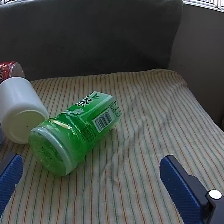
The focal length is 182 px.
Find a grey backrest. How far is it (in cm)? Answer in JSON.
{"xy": [53, 38], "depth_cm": 41.7}
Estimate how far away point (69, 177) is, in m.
0.21
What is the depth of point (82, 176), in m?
0.21
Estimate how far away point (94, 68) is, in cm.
46.0
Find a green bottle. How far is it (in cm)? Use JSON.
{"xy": [74, 126], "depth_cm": 19.9}
